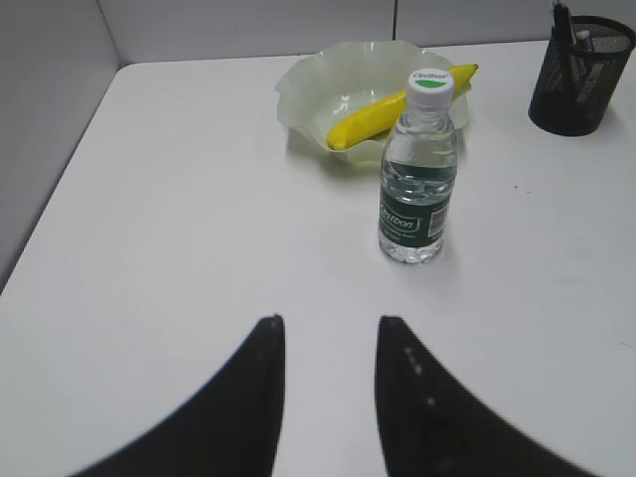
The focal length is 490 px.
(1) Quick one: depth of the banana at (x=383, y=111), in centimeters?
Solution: 54.0 cm
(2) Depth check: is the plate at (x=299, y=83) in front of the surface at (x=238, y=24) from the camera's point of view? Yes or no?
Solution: Yes
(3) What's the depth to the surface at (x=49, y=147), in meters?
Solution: 0.528 m
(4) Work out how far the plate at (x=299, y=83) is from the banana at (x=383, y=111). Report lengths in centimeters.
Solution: 11.0 cm
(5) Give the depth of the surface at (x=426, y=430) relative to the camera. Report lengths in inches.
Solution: 2.8 in
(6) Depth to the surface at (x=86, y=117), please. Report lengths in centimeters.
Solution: 61.0 cm
